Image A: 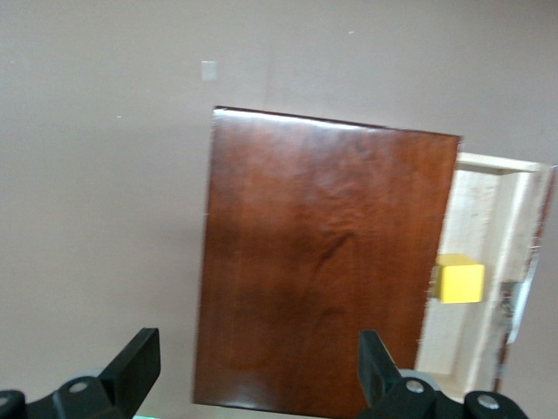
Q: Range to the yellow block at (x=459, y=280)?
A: 0.413 metres
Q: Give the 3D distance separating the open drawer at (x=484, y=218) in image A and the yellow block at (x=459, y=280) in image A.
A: 0.100 metres
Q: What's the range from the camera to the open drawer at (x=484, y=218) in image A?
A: 0.450 metres
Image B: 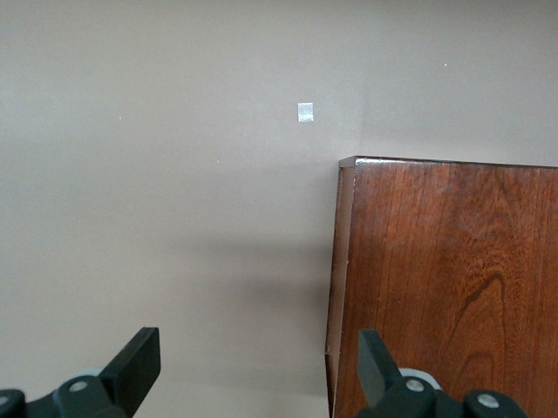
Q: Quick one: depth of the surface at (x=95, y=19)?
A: 0.550 metres
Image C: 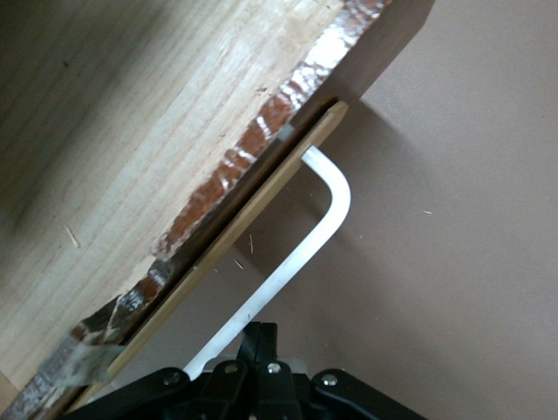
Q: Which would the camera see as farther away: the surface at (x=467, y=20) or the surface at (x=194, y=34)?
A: The surface at (x=467, y=20)
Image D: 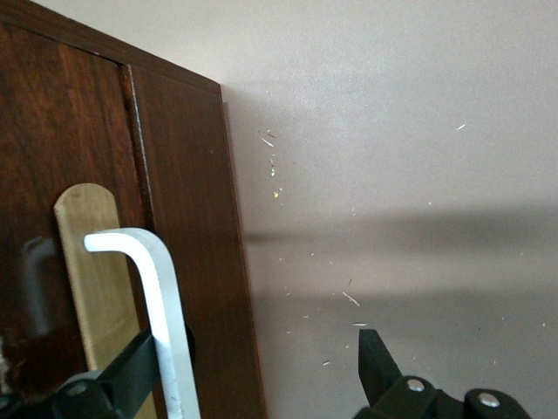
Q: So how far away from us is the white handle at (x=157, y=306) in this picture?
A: 0.135 metres
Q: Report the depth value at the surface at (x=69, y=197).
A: 0.132 metres
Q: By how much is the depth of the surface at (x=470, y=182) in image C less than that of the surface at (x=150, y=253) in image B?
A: 0.331 metres
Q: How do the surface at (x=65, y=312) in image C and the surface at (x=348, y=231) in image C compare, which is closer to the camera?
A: The surface at (x=65, y=312) in image C
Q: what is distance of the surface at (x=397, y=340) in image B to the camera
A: 0.368 metres
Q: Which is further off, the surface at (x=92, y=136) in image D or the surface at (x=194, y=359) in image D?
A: The surface at (x=194, y=359) in image D
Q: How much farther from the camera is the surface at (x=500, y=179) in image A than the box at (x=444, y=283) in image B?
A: 0.081 metres
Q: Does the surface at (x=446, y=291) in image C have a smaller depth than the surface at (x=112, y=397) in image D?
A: No
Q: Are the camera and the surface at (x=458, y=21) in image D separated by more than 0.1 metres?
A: Yes
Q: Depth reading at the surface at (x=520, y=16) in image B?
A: 0.508 metres
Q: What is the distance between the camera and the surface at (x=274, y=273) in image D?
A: 0.290 metres
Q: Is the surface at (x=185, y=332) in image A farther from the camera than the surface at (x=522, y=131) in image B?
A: Yes
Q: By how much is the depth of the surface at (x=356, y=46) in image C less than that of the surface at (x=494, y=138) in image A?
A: 0.446 metres
